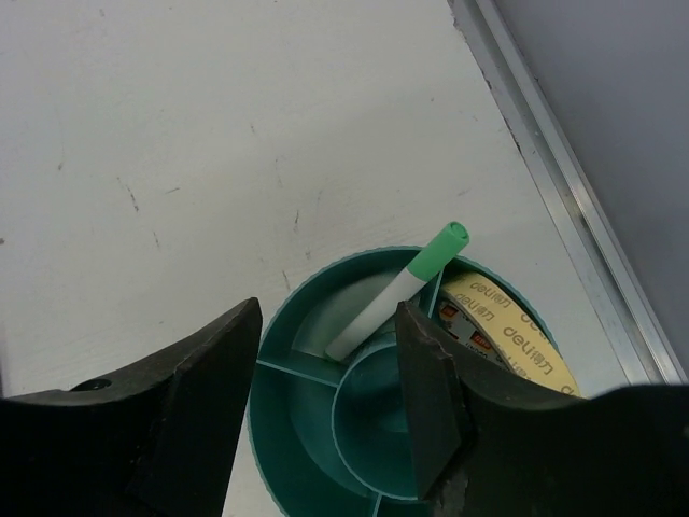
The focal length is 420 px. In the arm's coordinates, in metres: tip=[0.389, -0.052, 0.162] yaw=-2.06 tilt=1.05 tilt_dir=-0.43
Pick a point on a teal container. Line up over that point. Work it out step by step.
Teal container: at (324, 471)
Where the gripper would land: (348, 318)
Gap right in the image ≈ -0.017 m
Gap up in the image ≈ -0.089 m
Image right, in the arm's axes = (cos(yaw), sin(yaw)) = (cos(-2.06), sin(-2.06)) = (-0.470, -0.883)
Image up, in the arm's axes = (-sin(yaw), cos(yaw)) = (0.883, -0.470)
Move = gap right · image right + gap up · image up = -0.017 · (-0.470, -0.883) + (-0.089) · (0.883, -0.470) = (-0.071, 0.057) m
New position = tip + move = (0.389, -0.052) + (-0.071, 0.057) = (0.318, 0.005) m
Distance to move = √((-0.071)² + 0.057²) = 0.091 m
Lined up already (within 0.02 m)? 0.091 ≥ 0.02, so no
